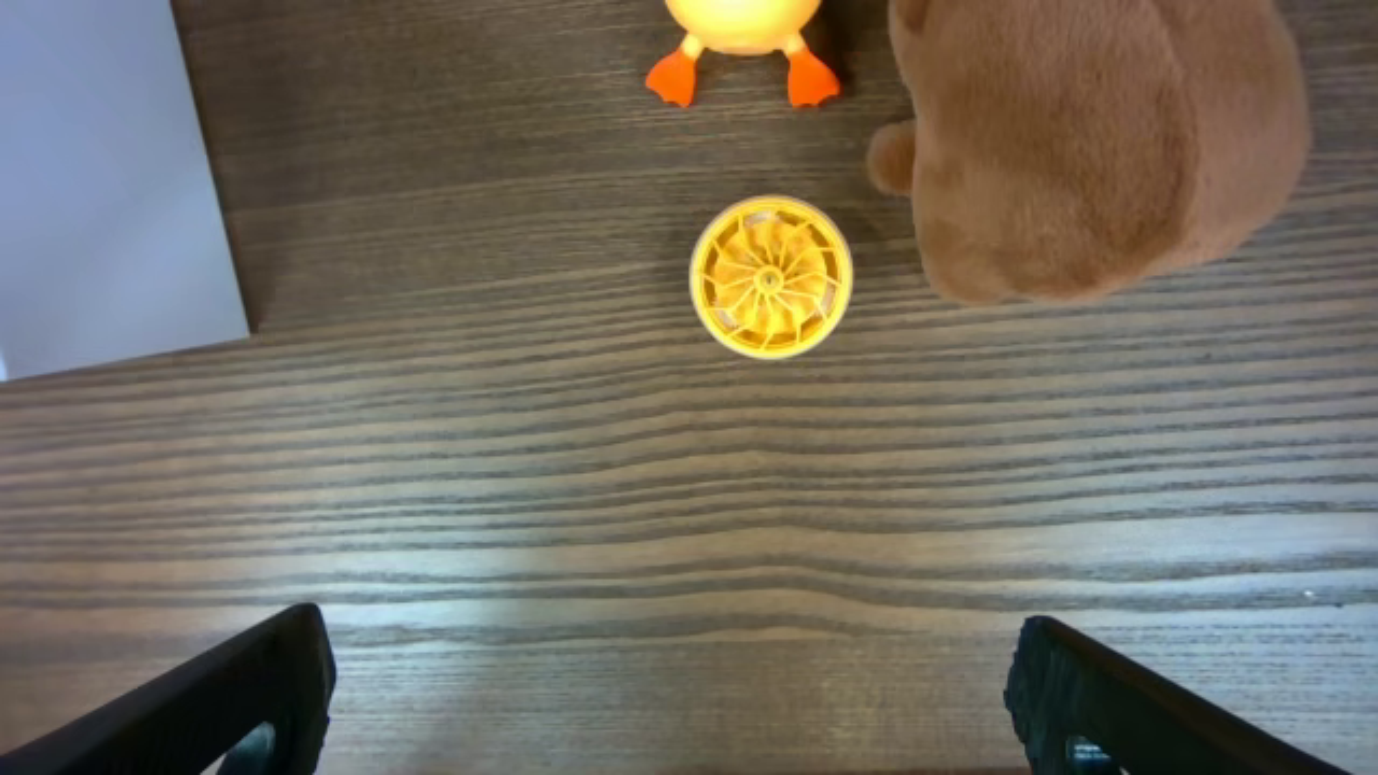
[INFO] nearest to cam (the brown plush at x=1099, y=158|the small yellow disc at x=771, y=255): brown plush
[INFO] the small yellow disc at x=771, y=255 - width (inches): 2
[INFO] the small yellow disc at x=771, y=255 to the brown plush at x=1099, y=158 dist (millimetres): 92
